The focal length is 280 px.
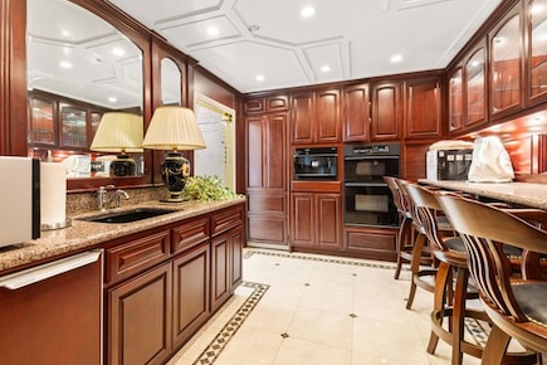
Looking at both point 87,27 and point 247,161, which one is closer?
point 87,27

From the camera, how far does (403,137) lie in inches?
139

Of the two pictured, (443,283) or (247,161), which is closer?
(443,283)

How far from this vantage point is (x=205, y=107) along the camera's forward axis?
3292 mm

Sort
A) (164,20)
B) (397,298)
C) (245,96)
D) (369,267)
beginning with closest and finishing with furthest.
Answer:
(164,20) < (397,298) < (369,267) < (245,96)

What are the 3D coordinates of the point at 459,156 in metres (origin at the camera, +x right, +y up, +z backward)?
(1.83, 0.28, -2.86)

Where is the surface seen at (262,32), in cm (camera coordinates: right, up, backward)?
(-11, 133, -233)

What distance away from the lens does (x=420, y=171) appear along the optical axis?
3529mm

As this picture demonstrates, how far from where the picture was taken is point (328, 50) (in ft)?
9.02

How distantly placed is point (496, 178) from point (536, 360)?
1.56 metres

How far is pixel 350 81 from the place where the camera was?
3.65 metres

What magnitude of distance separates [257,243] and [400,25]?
3.16 m

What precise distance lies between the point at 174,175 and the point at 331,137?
2298 mm

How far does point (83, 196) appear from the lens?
1749 mm

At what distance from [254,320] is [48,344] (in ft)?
4.83

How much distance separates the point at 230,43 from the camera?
2.50 meters

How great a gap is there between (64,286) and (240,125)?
329 cm

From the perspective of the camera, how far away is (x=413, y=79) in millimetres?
3462

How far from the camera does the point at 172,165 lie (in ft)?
7.17

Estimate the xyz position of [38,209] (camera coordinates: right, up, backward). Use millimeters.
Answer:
(-865, -95, -961)

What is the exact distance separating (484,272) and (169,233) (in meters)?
1.42

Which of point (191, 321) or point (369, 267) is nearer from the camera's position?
point (191, 321)

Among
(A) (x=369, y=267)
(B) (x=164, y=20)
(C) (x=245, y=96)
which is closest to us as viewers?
(B) (x=164, y=20)
